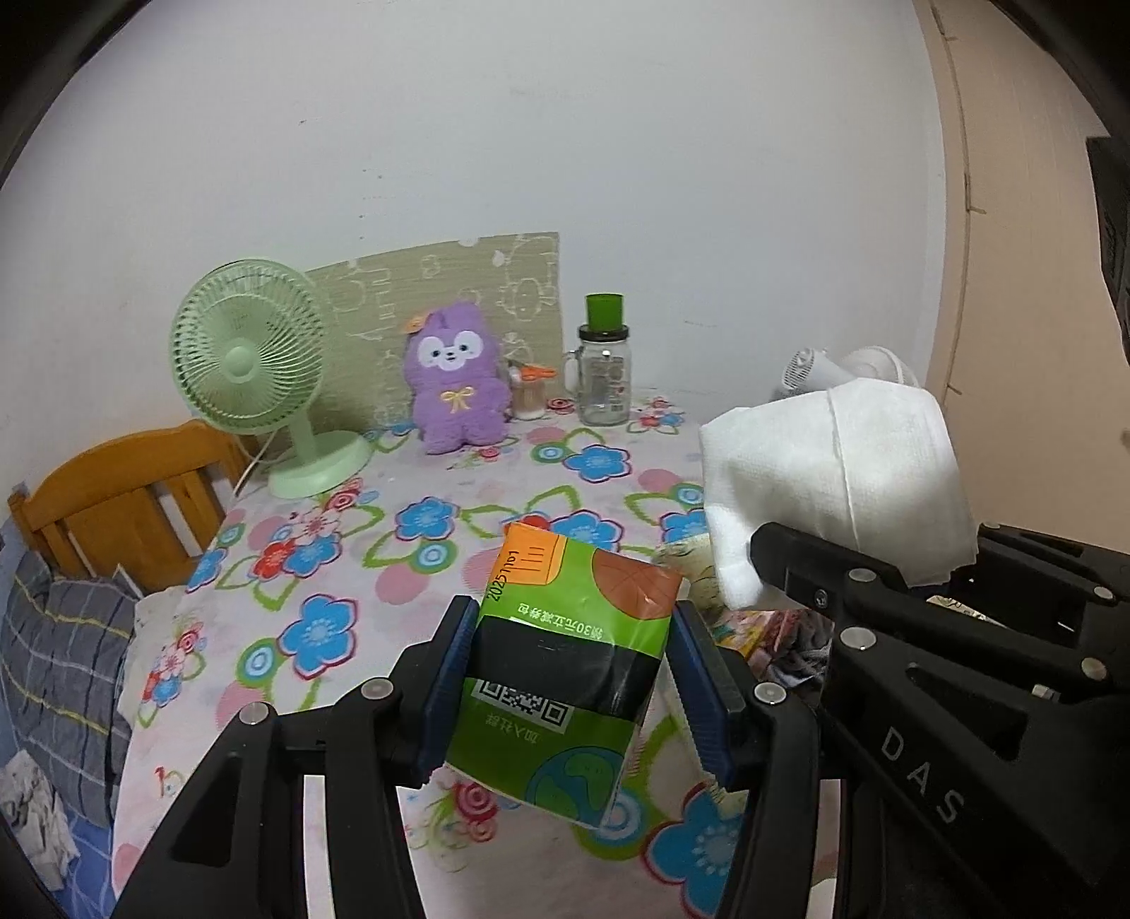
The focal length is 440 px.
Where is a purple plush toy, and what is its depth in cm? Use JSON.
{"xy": [459, 378], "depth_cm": 56.0}
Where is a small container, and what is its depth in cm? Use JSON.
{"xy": [530, 392], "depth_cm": 63.6}
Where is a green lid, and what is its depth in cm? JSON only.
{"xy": [605, 312], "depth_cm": 54.9}
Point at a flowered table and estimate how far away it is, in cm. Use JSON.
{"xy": [339, 551], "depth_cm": 41.7}
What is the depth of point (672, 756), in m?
0.235
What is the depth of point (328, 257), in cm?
51.2
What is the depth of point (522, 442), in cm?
59.5
